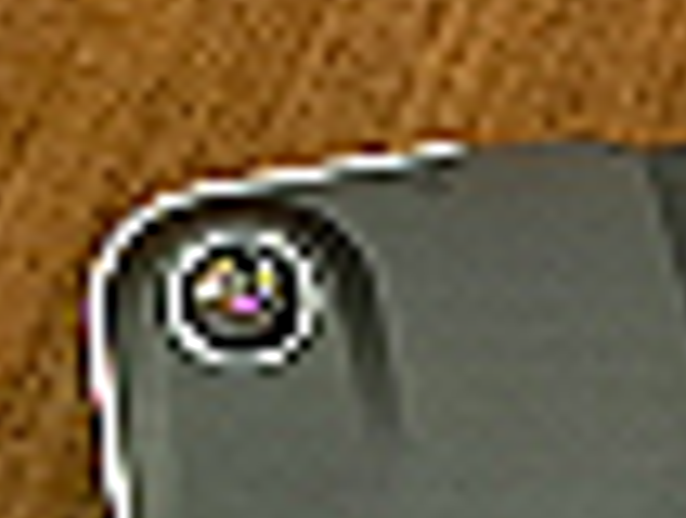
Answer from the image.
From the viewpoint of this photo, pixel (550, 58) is 82 cm away.
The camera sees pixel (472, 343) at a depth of 46 cm.
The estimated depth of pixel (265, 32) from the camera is 82 cm.
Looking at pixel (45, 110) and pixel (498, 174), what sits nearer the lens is pixel (498, 174).
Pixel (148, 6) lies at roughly 82 cm from the camera.
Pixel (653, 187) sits 48 cm from the camera.
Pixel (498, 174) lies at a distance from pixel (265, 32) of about 37 cm.
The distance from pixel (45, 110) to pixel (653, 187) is 44 cm.
